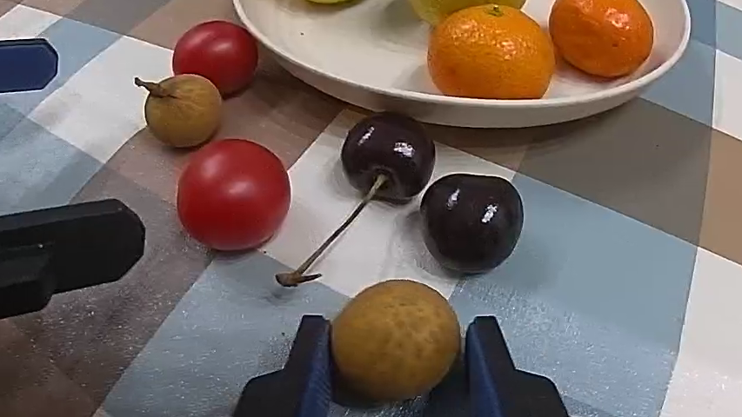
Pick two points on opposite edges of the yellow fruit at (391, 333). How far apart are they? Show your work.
Physical size ~ 2.8 cm
Endpoints: (366, 288), (424, 392)
Size in the image = sqrt((424 - 366)**2 + (392 - 288)**2) = 119 px
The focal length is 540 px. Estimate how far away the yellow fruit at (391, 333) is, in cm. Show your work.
Distance = focal length * physical size / size in the image = 540 * 2.8 / 119 = 12.7 cm
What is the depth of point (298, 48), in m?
0.236
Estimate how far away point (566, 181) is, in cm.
19.3
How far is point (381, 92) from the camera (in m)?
0.176
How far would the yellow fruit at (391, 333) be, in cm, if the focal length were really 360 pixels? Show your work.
Distance = focal length * physical size / size in the image = 360 * 2.8 / 119 = 8.5 cm
